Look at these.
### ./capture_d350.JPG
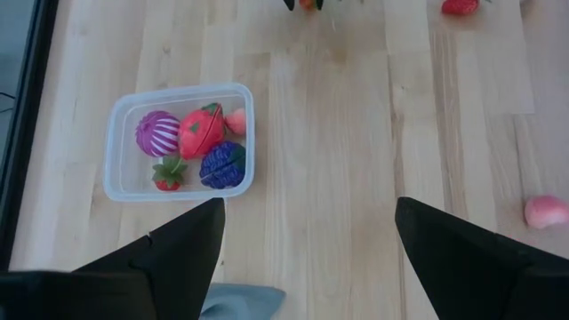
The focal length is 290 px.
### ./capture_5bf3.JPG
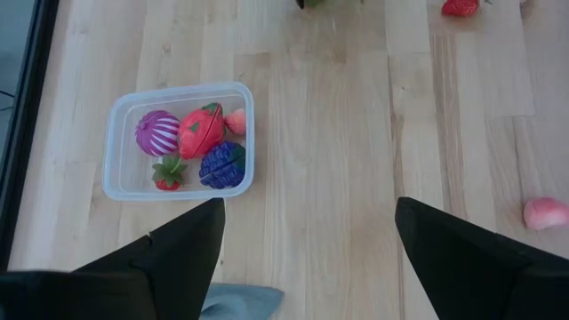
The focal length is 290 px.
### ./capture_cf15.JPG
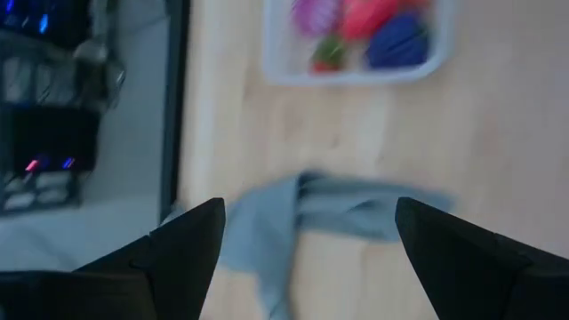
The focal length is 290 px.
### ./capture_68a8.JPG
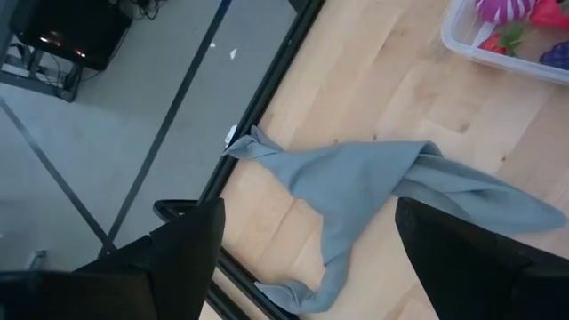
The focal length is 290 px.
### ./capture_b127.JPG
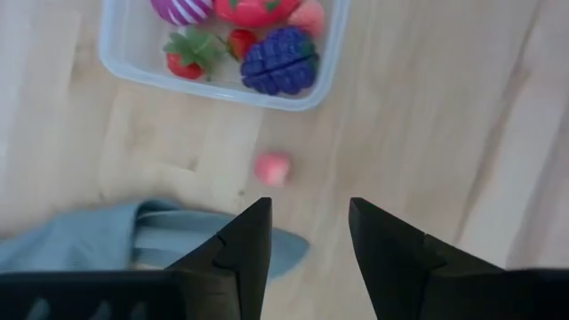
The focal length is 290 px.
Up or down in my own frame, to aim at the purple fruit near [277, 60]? It has to go up to point at the purple fruit near [277, 60].
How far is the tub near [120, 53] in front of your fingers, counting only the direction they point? The tub near [120, 53]: 0.135 m.
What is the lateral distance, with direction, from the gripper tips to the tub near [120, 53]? Something like 0.137 m left.
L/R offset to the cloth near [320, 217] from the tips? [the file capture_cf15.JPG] Maybe 0.026 m right.
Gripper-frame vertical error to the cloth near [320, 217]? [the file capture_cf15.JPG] A correction of 0.108 m down.
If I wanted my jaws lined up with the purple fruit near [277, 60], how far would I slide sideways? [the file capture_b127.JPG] For the purple fruit near [277, 60]: 0.017 m left.
